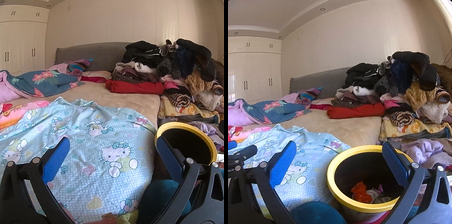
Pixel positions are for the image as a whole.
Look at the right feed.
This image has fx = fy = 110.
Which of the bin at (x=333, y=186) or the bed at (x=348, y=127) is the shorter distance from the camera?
The bin.
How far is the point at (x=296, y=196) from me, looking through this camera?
203 millimetres.
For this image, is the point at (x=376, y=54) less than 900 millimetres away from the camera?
Nope.
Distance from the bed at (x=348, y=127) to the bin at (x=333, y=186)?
496 millimetres.
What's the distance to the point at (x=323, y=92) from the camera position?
1802 millimetres.
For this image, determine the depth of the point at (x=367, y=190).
348 millimetres.
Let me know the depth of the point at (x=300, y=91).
2069 millimetres.
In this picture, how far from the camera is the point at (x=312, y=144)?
453 millimetres.
